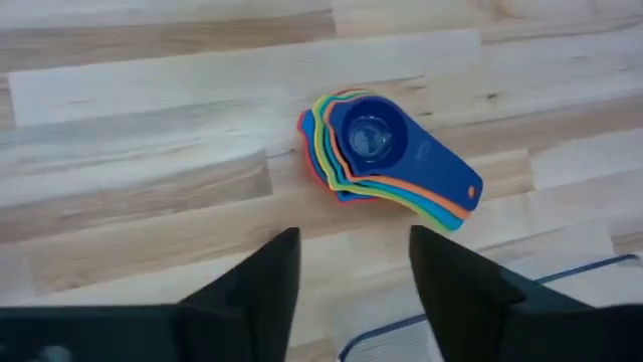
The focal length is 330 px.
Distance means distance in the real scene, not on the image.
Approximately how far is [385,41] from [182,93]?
0.632 ft

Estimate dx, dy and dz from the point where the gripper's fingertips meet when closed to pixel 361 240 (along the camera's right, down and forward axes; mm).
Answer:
(23, 32, 186)

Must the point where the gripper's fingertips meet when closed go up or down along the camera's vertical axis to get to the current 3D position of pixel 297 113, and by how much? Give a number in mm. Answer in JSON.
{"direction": "up", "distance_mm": 83}

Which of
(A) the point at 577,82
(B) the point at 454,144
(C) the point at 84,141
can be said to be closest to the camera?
(C) the point at 84,141

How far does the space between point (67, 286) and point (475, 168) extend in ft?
1.211

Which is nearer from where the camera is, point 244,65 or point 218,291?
point 218,291

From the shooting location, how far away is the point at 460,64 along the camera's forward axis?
12.81 inches

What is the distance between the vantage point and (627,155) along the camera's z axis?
356mm

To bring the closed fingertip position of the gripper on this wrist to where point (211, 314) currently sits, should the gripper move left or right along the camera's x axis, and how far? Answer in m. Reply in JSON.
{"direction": "left", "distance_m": 0.025}

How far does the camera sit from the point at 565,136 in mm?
343

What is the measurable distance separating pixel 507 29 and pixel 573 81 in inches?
3.67

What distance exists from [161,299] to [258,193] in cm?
11.6

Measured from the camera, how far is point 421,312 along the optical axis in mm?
302

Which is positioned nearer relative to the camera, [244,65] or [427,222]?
[244,65]

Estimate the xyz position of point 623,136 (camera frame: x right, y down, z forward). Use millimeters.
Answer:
(331, -53, 356)

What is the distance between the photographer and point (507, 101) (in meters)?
0.333

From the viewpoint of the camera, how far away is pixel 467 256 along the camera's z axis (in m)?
0.081

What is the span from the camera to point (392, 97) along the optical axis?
0.310 metres

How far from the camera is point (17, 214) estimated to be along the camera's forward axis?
0.813 feet

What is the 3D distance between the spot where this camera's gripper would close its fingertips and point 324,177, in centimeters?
12.8

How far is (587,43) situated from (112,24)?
47.6 cm

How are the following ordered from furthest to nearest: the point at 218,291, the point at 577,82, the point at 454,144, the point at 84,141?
the point at 577,82, the point at 454,144, the point at 84,141, the point at 218,291

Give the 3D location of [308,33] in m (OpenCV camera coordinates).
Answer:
(-0.015, -0.139, 0.299)

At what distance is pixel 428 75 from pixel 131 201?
291 mm

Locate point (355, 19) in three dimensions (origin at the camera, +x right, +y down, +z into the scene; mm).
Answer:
(29, -157, 308)

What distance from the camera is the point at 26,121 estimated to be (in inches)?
9.96
